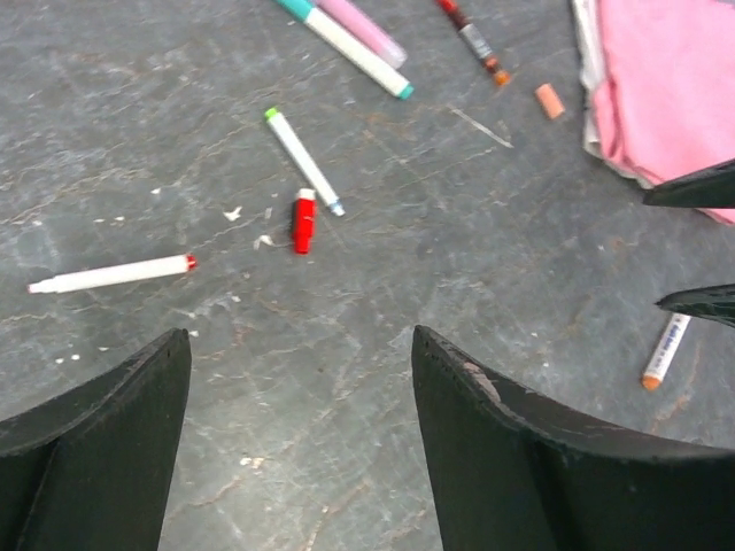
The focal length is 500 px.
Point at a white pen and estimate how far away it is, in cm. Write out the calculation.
Position in the image: (279, 125)
Edge pixels: (269, 109), (340, 215)
Size in pixels = √((340 - 269)² + (215 - 109)²) = 128 px
Real size ≈ 8.2 cm
Depth = focal length × real size / size in pixels = 500 × 8.2 / 128 = 32.0 cm
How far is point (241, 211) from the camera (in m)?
0.30
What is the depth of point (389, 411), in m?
0.31
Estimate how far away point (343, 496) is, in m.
0.29
